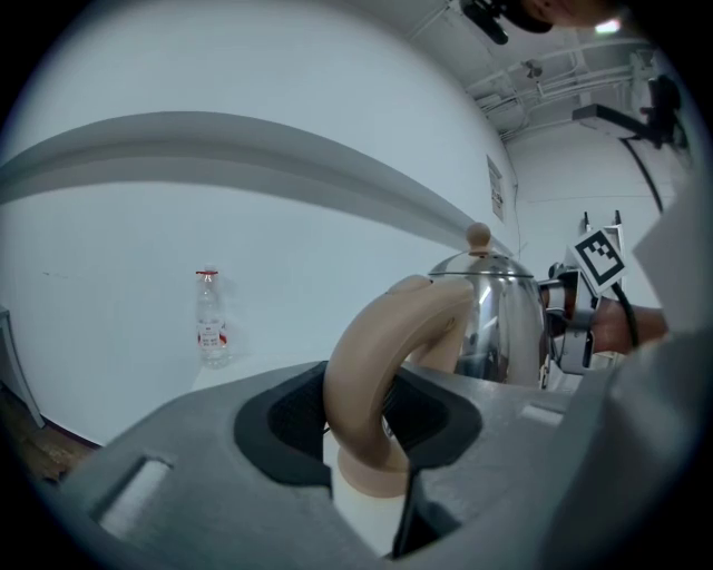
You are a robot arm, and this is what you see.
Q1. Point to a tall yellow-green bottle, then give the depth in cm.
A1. I don't see the tall yellow-green bottle anywhere in the frame.

Q2. What's the distance to point <422, 231> from the camera position (cm)?
A2. 82.9 cm

Q3. Any beige handle in view? Reply YES or NO.
A3. YES

Q4. Estimate how far from the lens point <280, 213> is. I need it in cm.
A4. 50.1 cm

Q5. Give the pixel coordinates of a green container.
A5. I'd need a view that shows the green container, and this one doesn't.

